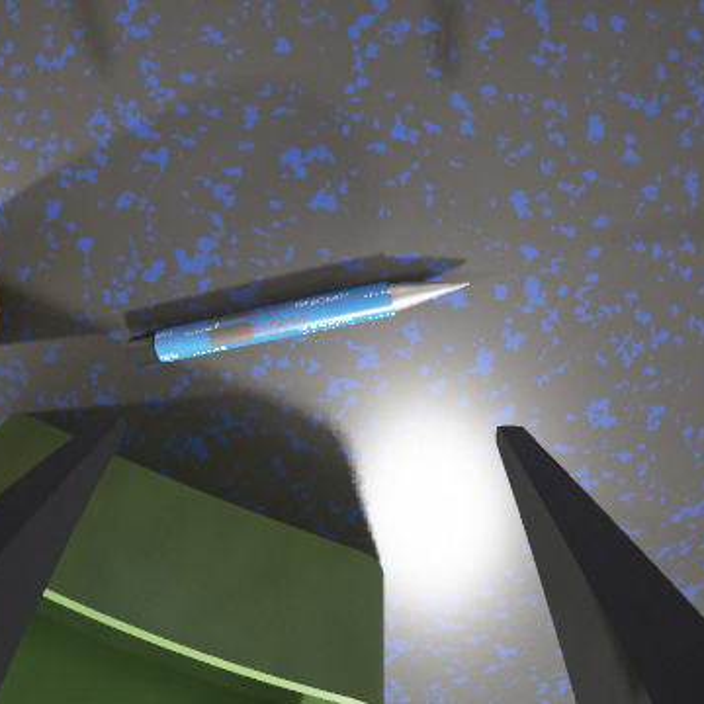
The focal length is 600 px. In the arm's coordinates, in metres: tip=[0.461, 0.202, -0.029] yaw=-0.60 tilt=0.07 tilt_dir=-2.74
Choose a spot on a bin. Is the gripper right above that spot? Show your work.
Bin: at (173, 593)
Where the gripper would land: (327, 325)
Error right in the picture ≈ -0.056 m
Error up in the picture ≈ -0.089 m
Picture right, in the arm's axes = (cos(yaw), sin(yaw)) = (cos(-0.60), sin(-0.60)) = (0.825, -0.565)
Picture up, in the arm's axes = (-sin(yaw), cos(yaw)) = (0.565, 0.825)
Move = error right · picture right + error up · picture up = -0.056 · (0.825, -0.565) + (-0.089) · (0.565, 0.825) = (-0.096, -0.042) m
Target = tip + move = (0.461, 0.202) + (-0.096, -0.042) = (0.365, 0.160) m
Length of the move = √((-0.096)² + (-0.042)²) = 0.105 m
Lined up (within 0.02 m)? 0.105 ≥ 0.02, so no
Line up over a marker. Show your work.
Marker: at (282, 321)
Where the gripper would land: (327, 325)
Error right in the picture ≈ -0.017 m
Error up in the picture ≈ 0.002 m
Picture right, in the arm's axes = (cos(yaw), sin(yaw)) = (cos(-0.60), sin(-0.60)) = (0.825, -0.565)
Picture up, in the arm's axes = (-sin(yaw), cos(yaw)) = (0.565, 0.825)
Move = error right · picture right + error up · picture up = -0.017 · (0.825, -0.565) + 0.002 · (0.565, 0.825) = (-0.013, 0.011) m
Target = tip + move = (0.461, 0.202) + (-0.013, 0.011) = (0.448, 0.213) m
Length of the move = √((-0.013)² + 0.011²) = 0.017 m
Lined up before moving (within 0.02 m)? 0.017 < 0.02, so yes
